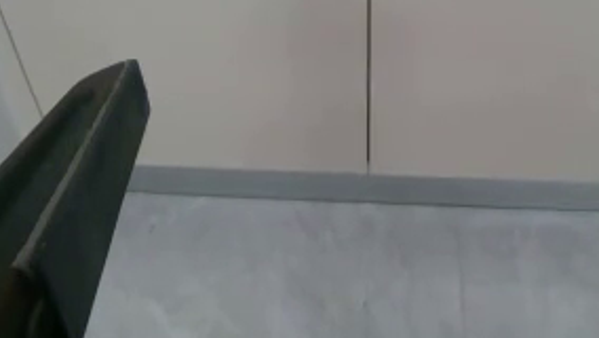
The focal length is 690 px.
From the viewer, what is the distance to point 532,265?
927mm

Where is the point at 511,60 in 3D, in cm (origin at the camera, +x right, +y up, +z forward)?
(23.7, 12.2, 75.1)

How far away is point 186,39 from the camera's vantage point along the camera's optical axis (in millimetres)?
772

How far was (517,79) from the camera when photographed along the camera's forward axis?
0.77 m

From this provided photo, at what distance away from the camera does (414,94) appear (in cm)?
80.3

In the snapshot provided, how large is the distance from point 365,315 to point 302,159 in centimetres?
21.6

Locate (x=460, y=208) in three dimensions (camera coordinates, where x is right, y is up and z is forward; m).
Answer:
(0.233, -0.056, 0.993)

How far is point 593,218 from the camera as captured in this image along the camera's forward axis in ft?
3.18

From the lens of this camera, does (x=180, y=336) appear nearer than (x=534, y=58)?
No

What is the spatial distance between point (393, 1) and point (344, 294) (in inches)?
15.79

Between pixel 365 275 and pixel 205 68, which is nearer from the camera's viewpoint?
pixel 205 68

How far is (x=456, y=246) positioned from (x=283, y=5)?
0.43 metres

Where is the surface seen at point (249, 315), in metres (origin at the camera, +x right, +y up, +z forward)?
(-0.063, -0.186, 0.907)

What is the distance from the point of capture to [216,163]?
921mm

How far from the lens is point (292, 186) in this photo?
1016mm

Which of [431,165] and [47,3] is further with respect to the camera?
[431,165]

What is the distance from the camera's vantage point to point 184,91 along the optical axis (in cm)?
83.1

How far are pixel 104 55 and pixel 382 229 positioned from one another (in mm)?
443

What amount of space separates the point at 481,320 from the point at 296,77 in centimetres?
38.9

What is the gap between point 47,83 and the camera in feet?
2.76

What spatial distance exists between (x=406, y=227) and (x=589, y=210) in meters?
0.27
